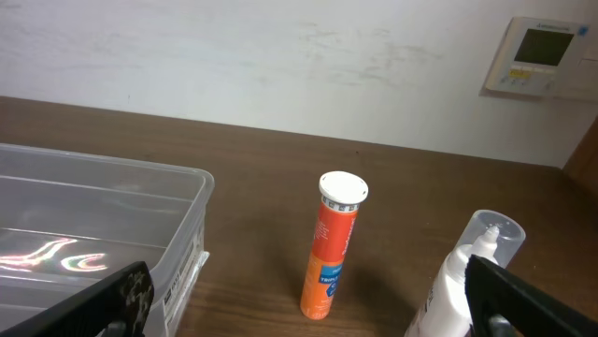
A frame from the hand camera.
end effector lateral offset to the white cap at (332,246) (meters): right by 0.026
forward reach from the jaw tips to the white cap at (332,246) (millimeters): 107
